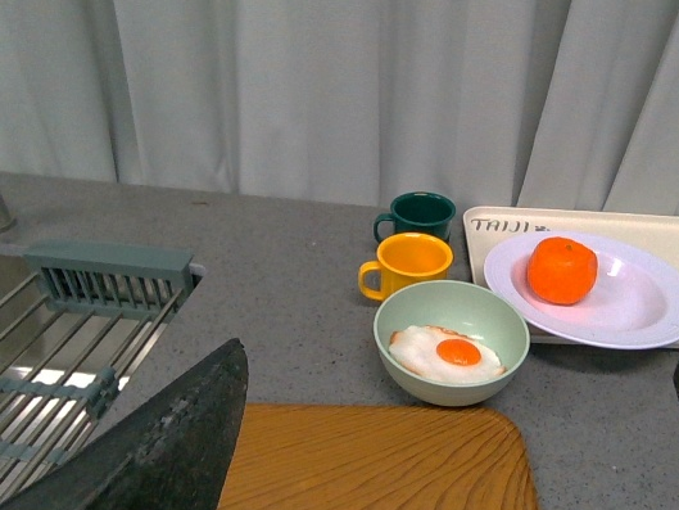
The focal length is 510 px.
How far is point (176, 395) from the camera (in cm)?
7.9
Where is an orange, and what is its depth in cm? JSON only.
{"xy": [562, 266], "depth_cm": 53.6}
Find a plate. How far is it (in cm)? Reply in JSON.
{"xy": [639, 305], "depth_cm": 57.3}
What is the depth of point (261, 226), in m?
0.684
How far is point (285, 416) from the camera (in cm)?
41.0
